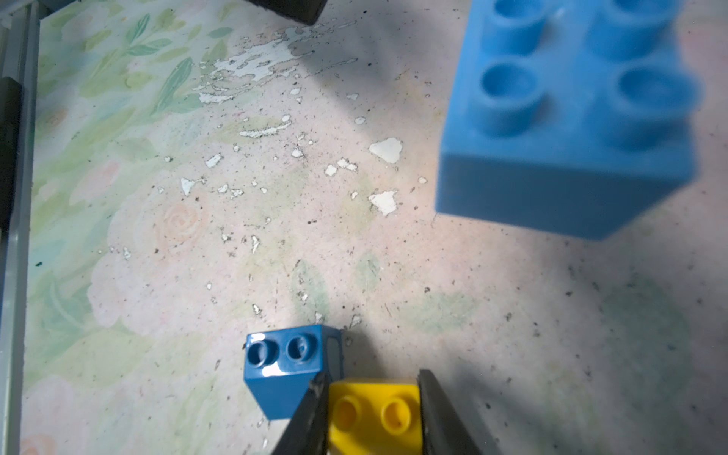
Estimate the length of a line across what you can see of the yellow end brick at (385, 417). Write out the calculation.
Actual size ≈ 2.7 cm
Edge pixels: (328, 417), (421, 417)
Size in the image = 421 − 328 = 93 px
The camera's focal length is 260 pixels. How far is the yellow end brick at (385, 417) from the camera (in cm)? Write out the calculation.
Distance = focal length × actual size / size in the image = 260 × 2.7 / 93 = 7.5 cm
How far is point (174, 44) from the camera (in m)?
0.260
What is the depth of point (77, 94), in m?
0.255
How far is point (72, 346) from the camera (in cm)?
14.9
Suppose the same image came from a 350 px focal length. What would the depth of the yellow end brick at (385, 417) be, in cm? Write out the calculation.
Distance = focal length × actual size / size in the image = 350 × 2.7 / 93 = 10.2 cm
